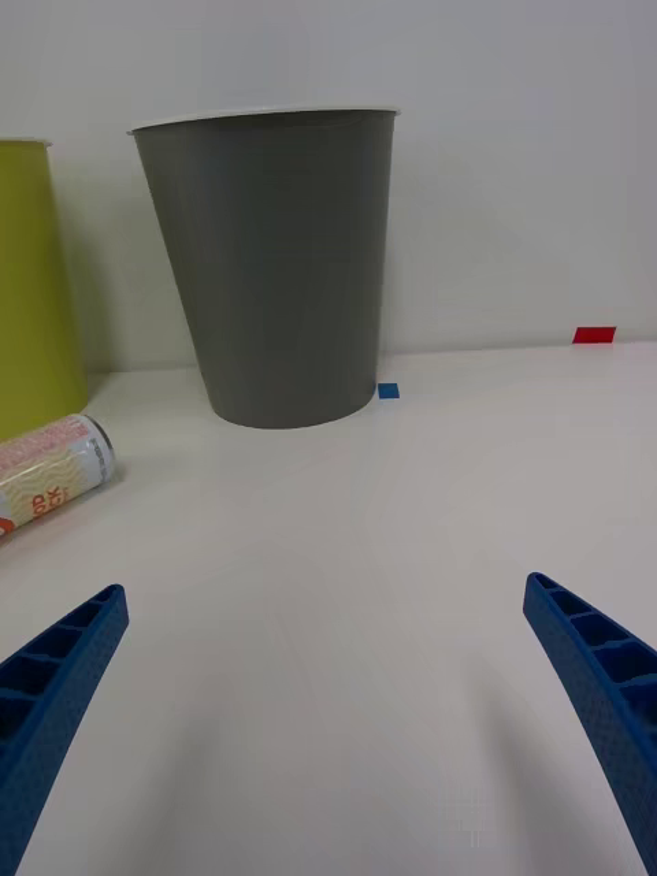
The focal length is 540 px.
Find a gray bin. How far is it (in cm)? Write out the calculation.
Location: (281, 274)
Edges: (263, 112), (272, 429)
Span in the image = sqrt((272 - 263)^2 + (429 - 112)^2) = 317 px
Actual span ≈ 22.8 cm
Depth = focal length * actual span / span in the image = 540 * 22.8 / 317 = 38.8 cm
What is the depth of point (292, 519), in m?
0.335
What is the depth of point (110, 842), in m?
0.178
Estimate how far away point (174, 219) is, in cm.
38.3
